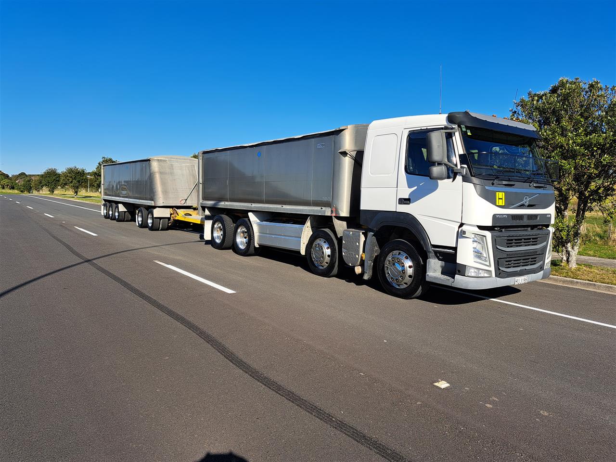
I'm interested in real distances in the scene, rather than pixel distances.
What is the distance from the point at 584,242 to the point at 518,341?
11272 millimetres

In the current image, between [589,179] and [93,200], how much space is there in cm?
5865

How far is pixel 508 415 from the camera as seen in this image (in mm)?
3512

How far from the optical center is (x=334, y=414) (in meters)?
3.42

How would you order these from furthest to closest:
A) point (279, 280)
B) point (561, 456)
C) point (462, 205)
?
1. point (279, 280)
2. point (462, 205)
3. point (561, 456)

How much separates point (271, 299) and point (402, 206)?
266cm

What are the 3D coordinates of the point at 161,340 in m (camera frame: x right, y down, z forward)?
(-1.71, 1.28, 5.03)

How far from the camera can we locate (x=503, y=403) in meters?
3.70

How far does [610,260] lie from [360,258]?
25.4ft

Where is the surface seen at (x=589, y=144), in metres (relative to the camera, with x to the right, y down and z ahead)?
(5.83, -1.80, 8.88)

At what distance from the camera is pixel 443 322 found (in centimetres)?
595

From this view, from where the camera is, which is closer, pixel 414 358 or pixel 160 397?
pixel 160 397

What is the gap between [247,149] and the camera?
11.5 metres

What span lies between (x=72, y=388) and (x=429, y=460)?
9.98ft

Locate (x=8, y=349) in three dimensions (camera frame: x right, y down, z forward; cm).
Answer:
(-327, 129, 470)

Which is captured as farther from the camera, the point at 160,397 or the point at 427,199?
the point at 427,199

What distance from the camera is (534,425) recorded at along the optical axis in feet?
11.0

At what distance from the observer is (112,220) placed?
24.1m

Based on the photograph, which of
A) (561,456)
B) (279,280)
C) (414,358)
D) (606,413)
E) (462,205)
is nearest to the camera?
(561,456)

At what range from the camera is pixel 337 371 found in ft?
13.9

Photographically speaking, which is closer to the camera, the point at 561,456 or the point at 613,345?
the point at 561,456

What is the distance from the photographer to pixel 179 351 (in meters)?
4.70

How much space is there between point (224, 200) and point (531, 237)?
8609 millimetres
